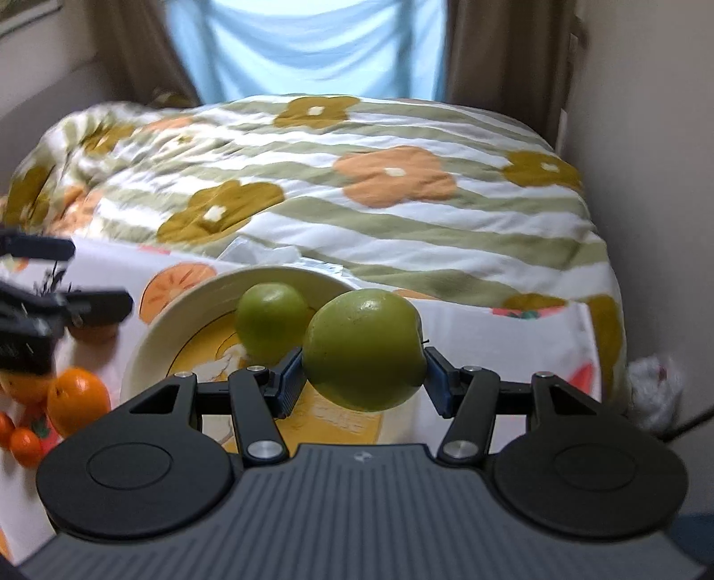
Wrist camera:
(1) From the camera, how far is the cream bowl @ [147, 344]? Measure in centimeters.
Solution: approximately 20.9 cm
(2) Quick one: how much further out is point [508, 63] than the green apple @ [364, 348]? Measure in centimeters.
Solution: approximately 87.8 cm
(3) Which is nearer to the camera, would you say: point [435, 189] or point [185, 358]?
Solution: point [185, 358]
(4) For this image, determine the depth of point [456, 188]. Measure in centimeters.
Solution: approximately 71.0 cm
(5) If you measured from the camera, would point [378, 60] or point [584, 371] be closer?
Solution: point [584, 371]
